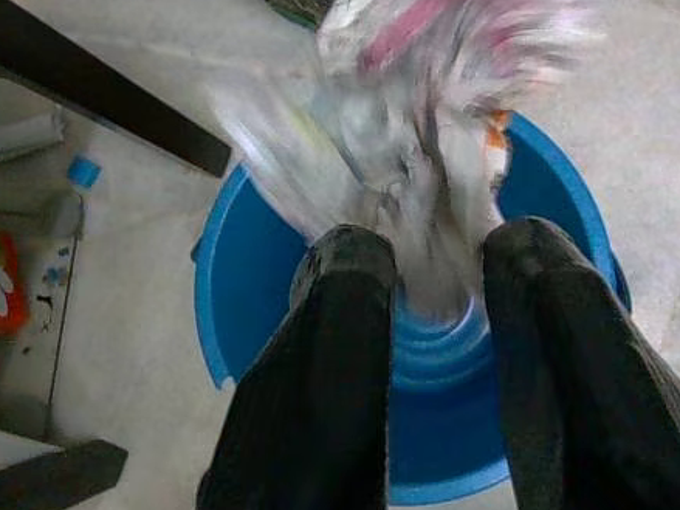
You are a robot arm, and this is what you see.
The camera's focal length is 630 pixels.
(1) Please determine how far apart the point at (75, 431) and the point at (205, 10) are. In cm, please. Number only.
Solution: 48.5
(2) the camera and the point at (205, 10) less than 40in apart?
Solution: yes
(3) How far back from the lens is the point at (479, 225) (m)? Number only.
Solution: 0.110
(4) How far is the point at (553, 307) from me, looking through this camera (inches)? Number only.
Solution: 2.8
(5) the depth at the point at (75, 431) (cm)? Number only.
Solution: 71.6
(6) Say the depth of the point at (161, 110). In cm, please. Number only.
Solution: 54.6
